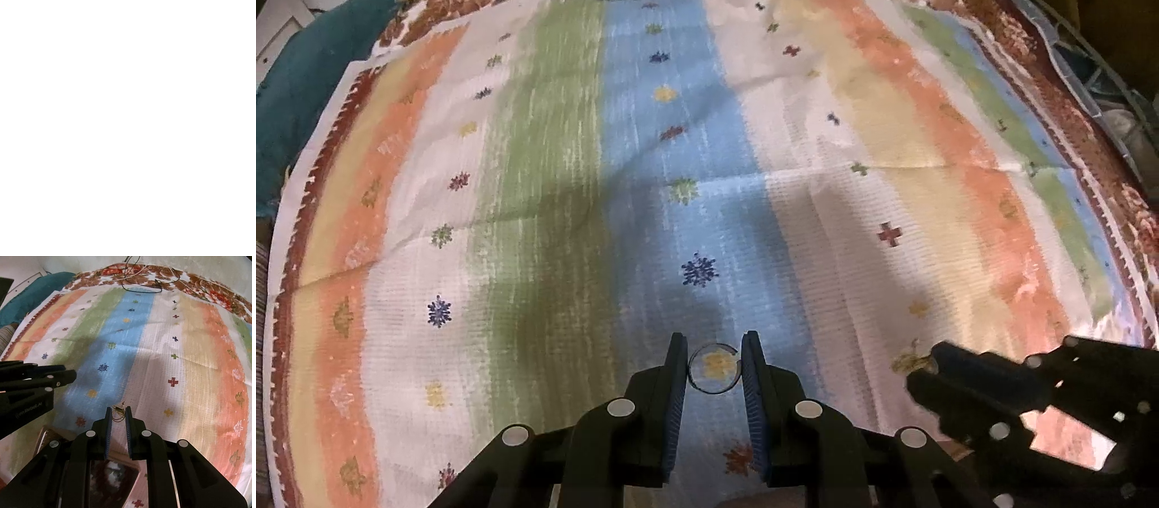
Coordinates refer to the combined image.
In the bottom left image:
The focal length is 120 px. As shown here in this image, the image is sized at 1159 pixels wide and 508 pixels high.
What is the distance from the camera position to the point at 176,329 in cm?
26.9

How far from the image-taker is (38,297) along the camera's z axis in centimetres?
42.9

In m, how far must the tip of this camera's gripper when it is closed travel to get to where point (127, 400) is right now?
0.075

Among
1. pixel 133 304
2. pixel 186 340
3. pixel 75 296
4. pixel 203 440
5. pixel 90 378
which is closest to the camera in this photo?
pixel 203 440

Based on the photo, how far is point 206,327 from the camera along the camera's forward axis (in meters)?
0.282

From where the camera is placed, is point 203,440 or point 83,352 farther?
point 83,352

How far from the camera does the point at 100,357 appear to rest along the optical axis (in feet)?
0.823

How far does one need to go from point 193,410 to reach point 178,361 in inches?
4.04

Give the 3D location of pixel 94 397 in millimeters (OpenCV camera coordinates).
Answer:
(-57, 28, 212)

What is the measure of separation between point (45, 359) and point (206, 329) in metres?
0.471

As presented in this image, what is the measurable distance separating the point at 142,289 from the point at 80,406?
1.743 ft

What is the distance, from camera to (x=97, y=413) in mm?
198

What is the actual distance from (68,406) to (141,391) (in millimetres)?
139

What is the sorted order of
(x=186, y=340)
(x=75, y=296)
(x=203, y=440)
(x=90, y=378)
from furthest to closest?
(x=75, y=296) → (x=186, y=340) → (x=90, y=378) → (x=203, y=440)

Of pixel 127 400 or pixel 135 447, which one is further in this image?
pixel 127 400

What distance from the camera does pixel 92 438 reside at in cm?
7.1

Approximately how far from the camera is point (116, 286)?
17.46 inches

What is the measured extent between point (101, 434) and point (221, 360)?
1.015 ft

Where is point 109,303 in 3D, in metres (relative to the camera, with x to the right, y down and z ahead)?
(-0.057, -0.281, 0.359)

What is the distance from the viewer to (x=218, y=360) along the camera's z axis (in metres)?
0.225

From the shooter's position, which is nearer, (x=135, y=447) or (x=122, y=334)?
(x=135, y=447)

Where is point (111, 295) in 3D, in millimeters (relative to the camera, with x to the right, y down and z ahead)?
(-53, -351, 391)

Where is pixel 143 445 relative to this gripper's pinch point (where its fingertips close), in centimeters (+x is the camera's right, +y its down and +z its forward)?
(1.7, 0.5, -5.7)

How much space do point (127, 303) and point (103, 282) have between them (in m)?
0.332

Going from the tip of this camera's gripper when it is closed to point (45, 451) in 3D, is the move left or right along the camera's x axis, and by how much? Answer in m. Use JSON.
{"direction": "left", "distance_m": 0.044}

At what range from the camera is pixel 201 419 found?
0.575ft

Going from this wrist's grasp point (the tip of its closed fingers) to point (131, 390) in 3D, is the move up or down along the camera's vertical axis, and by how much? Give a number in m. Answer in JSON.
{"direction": "up", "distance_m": 0.023}
